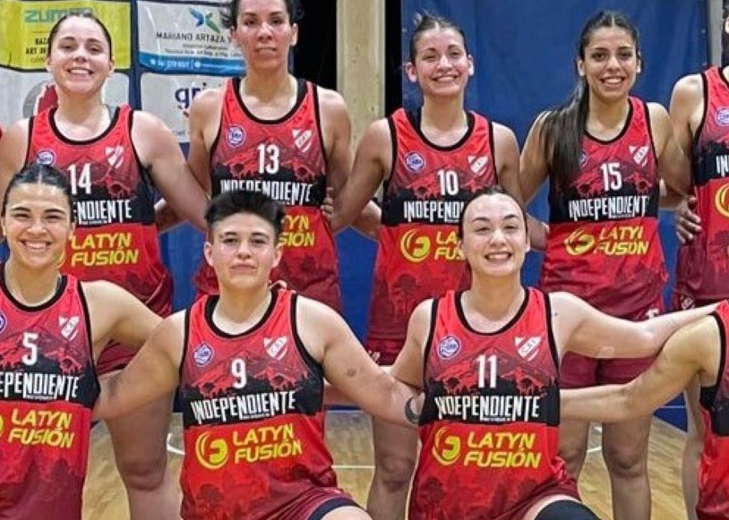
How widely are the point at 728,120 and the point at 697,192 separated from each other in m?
0.24

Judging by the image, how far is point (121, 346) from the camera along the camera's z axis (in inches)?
157

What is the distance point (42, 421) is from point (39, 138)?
102cm

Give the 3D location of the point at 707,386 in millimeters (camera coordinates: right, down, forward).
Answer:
(902, 331, 3518)

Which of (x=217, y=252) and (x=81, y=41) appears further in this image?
(x=81, y=41)

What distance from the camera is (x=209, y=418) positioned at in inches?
133

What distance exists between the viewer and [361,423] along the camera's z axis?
9.12 m

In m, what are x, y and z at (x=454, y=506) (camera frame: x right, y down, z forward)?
(0.23, 0.62, 3.39)

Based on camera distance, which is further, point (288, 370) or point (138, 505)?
point (138, 505)

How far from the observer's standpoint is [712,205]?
13.6ft

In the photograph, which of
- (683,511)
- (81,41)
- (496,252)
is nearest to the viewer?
(496,252)

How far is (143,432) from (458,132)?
1.32m

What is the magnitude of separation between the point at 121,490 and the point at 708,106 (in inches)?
154

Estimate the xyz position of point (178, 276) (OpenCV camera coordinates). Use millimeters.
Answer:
(-1302, 116, 9560)

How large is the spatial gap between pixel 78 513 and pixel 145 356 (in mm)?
450

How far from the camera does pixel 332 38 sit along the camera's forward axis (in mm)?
10114

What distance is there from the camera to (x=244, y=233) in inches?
132

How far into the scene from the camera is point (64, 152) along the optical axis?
406cm

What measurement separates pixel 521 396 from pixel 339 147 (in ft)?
4.12

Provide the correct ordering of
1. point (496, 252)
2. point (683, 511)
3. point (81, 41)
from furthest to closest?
point (683, 511) > point (81, 41) > point (496, 252)

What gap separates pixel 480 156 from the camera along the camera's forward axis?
13.8ft

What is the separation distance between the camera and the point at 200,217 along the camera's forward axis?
13.6 ft

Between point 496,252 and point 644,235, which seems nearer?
point 496,252
